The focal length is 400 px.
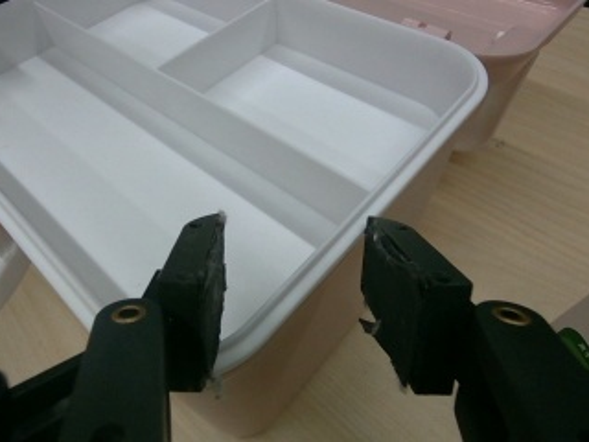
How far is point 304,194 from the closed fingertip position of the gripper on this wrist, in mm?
57

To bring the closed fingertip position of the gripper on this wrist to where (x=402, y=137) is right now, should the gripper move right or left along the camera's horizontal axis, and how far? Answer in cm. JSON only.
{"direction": "right", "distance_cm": 4.9}

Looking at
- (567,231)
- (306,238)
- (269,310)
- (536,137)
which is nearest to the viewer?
(269,310)

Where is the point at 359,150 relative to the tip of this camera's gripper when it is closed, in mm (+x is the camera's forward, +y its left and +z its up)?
(66, -30, 40)

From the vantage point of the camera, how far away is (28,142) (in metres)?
0.18

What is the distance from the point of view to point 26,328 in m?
0.23

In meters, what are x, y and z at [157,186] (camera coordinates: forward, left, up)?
(0.173, 0.061, 0.015)

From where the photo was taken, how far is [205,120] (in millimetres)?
179

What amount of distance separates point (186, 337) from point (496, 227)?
0.25 m

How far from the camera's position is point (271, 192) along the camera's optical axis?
17.2 centimetres

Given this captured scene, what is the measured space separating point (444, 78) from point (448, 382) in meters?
0.14

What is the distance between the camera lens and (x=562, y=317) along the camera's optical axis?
0.19m

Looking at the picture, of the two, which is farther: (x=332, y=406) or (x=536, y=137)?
(x=536, y=137)

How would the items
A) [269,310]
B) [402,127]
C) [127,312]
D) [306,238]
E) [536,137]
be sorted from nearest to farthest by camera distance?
1. [127,312]
2. [269,310]
3. [306,238]
4. [402,127]
5. [536,137]

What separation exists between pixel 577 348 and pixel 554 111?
0.717ft

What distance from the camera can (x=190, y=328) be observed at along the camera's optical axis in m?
0.07

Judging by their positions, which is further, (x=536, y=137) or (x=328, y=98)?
(x=536, y=137)

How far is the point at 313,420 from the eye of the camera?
0.20m

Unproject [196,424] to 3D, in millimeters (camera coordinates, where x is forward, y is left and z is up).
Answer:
(197, 50, -103)

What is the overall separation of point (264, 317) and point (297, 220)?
8.1cm

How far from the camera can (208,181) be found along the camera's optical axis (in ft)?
0.57

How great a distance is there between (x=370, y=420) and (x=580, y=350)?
0.320 feet

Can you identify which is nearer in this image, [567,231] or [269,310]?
[269,310]

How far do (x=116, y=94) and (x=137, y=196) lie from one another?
7.2cm

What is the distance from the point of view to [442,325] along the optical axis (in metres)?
0.07

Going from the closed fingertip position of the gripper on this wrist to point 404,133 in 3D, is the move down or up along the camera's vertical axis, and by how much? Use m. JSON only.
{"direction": "up", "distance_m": 0.048}

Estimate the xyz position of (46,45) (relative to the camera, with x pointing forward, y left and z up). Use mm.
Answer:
(225, 148, 105)
